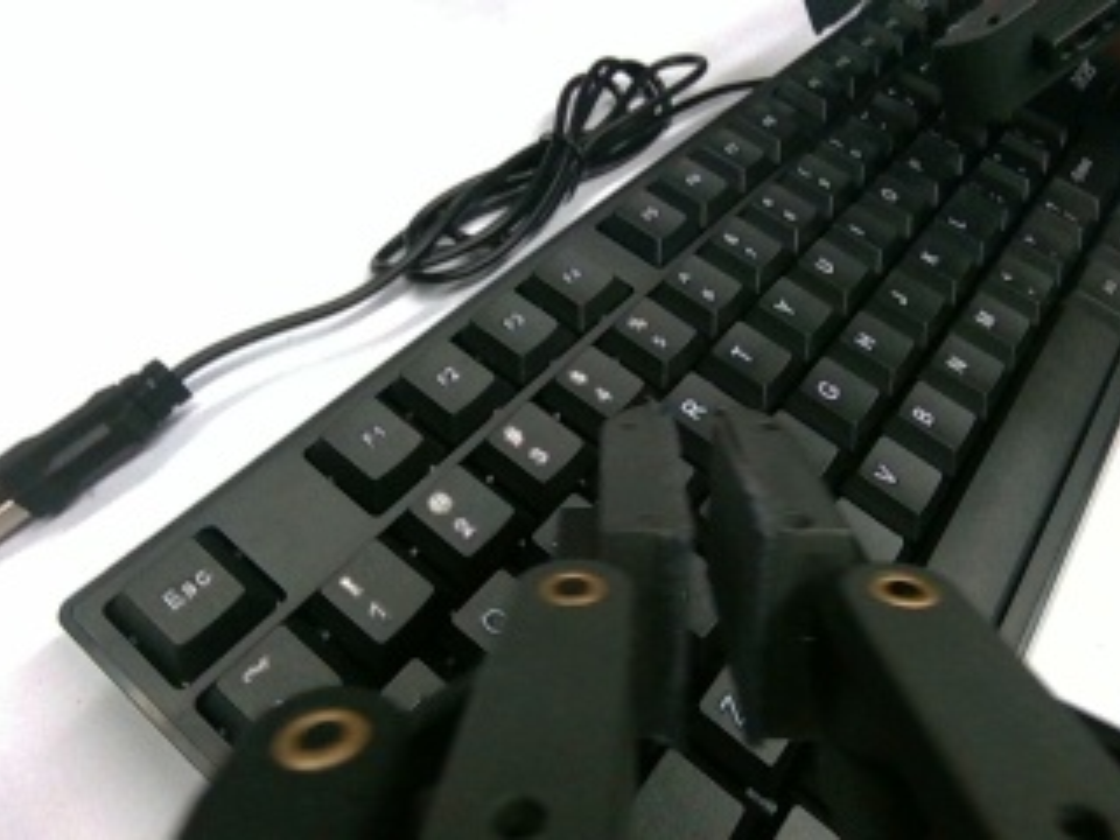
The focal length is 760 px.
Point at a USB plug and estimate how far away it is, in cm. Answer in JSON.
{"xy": [54, 463], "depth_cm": 13.9}
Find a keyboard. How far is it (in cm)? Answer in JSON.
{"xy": [876, 271], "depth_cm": 18.7}
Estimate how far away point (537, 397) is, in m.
0.151
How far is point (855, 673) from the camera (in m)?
0.063
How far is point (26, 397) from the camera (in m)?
0.156
